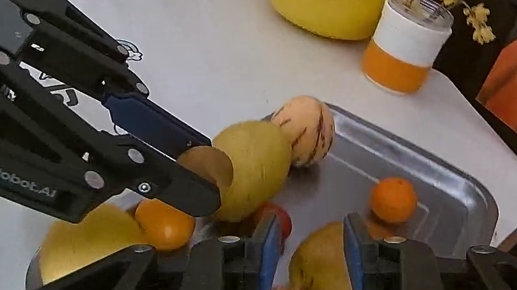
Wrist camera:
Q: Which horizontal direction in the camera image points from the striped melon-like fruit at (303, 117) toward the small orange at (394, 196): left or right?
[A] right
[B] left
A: A
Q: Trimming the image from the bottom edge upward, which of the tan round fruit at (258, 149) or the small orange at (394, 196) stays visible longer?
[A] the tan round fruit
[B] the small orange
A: A
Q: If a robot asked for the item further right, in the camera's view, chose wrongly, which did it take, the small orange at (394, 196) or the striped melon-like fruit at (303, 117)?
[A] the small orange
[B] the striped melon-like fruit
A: B
